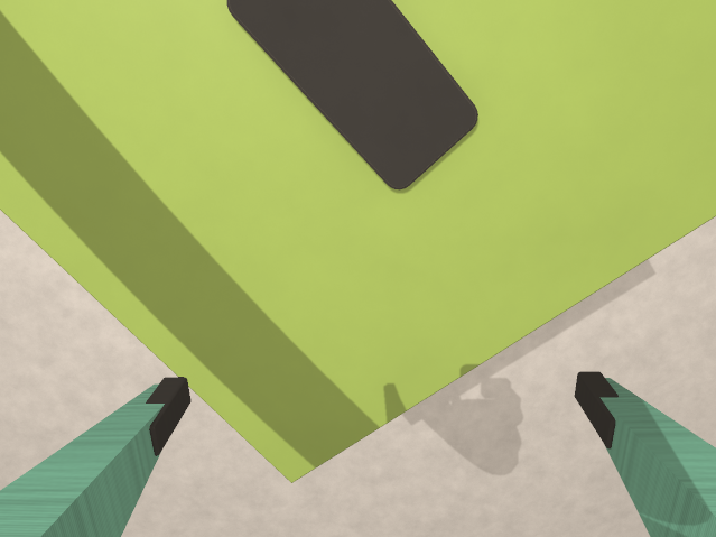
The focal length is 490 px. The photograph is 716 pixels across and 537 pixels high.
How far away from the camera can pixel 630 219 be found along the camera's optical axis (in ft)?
1.098

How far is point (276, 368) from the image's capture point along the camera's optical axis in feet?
1.240

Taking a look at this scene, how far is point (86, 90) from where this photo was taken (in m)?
0.308

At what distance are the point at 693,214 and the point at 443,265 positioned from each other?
0.589ft

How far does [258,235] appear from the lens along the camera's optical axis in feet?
1.117

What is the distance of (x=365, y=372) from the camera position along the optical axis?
379mm

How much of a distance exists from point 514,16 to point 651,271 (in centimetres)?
127.3

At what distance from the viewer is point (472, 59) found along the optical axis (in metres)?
0.299

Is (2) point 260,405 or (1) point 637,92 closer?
(1) point 637,92

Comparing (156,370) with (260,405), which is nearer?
(260,405)

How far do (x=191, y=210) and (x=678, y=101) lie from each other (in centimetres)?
32.6

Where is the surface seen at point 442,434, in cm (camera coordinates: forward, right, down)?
(152.1, 26.3, 51.7)

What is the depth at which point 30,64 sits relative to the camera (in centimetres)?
30.3

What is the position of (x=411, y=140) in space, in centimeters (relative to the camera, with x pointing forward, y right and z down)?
(30.9, 3.4, -8.0)

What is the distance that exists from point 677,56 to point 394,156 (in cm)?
18.8

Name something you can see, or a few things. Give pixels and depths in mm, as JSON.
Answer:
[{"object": "phone", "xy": [365, 77], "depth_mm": 296}]

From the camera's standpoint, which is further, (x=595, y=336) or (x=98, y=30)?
(x=595, y=336)

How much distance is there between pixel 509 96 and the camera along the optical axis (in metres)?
0.307
